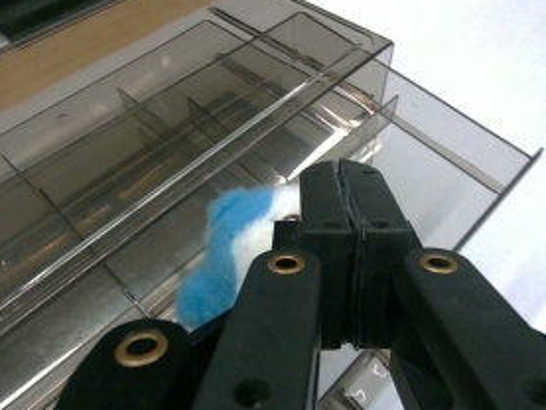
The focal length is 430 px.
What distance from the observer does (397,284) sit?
7.8 cm

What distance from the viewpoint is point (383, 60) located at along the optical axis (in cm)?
19.5

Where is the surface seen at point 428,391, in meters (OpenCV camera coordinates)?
(0.026, 0.031, 0.069)

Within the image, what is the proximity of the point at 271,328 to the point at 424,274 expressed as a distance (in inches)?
1.14

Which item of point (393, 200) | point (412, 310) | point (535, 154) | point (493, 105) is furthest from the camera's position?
point (493, 105)

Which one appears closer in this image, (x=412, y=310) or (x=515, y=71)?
(x=412, y=310)

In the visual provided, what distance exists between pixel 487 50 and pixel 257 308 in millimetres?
374

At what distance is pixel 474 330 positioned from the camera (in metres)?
0.059

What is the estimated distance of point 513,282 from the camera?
9.16 inches

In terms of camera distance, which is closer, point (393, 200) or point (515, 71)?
point (393, 200)

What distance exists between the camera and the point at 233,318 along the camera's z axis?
0.065 metres

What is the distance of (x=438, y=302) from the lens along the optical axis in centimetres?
6.5

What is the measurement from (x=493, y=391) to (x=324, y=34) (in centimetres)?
19.4

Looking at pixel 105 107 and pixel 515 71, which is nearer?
pixel 105 107

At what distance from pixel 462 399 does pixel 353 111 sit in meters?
0.169

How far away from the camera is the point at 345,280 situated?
0.282 feet

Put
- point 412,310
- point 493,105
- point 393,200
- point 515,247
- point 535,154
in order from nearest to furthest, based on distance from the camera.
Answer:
point 412,310
point 393,200
point 515,247
point 535,154
point 493,105

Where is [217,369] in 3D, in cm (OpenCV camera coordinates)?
(-0.7, 2.1, 5.6)

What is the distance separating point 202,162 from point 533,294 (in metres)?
0.197

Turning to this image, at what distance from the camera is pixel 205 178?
151 millimetres

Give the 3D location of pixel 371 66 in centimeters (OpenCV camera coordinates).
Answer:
(4.5, -6.3, 19.1)

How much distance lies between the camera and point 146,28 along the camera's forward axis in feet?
1.326

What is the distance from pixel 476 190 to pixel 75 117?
9.75 inches
